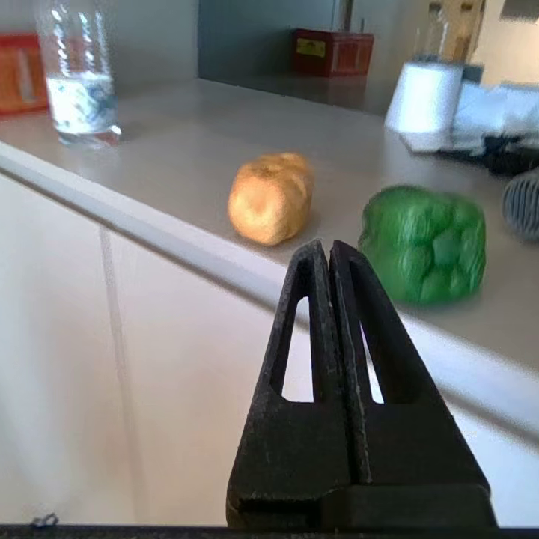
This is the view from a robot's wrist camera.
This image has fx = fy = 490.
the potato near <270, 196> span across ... 6cm.
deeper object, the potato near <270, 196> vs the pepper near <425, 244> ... The potato.
